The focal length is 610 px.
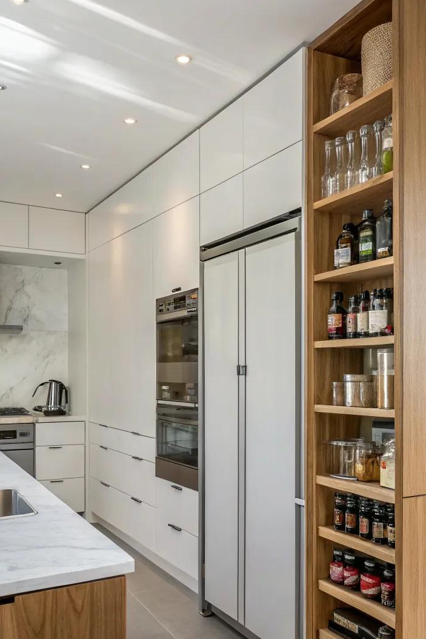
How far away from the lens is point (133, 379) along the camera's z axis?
13.4ft

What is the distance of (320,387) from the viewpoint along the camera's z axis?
2.31 metres

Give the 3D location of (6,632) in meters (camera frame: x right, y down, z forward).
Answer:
(-0.43, 0.65, 1.21)

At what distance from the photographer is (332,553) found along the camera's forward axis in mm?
2269

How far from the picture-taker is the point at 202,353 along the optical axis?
3.15 metres

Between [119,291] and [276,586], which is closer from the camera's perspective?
[276,586]

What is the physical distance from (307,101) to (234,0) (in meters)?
0.44

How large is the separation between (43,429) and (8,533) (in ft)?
11.1

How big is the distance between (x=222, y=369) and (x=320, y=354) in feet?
2.41

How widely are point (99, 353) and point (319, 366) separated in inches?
108

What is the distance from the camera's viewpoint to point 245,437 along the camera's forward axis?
8.93ft

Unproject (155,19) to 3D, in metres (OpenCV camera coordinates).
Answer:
(-0.21, -1.09, 2.35)

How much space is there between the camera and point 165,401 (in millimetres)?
3582

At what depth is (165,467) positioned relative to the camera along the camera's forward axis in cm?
355

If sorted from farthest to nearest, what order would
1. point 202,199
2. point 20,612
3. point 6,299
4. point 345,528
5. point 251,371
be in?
point 6,299
point 202,199
point 251,371
point 345,528
point 20,612

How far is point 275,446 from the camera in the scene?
8.21 ft

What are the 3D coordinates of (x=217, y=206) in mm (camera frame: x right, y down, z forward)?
(25, -550, 3060)

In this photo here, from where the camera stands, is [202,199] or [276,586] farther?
[202,199]

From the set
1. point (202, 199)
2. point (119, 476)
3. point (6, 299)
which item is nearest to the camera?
point (202, 199)

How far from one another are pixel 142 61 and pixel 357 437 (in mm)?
1785

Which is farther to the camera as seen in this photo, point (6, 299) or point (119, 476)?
point (6, 299)

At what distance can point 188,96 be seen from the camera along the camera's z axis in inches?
116

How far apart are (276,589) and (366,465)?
77 cm
